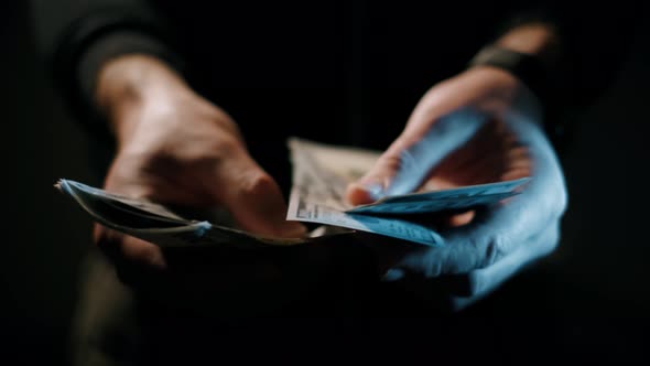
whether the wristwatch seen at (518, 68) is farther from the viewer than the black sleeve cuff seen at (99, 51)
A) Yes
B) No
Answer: B) No
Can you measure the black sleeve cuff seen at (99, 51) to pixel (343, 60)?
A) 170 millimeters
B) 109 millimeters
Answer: A) 170 millimeters
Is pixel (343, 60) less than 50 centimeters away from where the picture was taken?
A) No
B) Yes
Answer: B) Yes
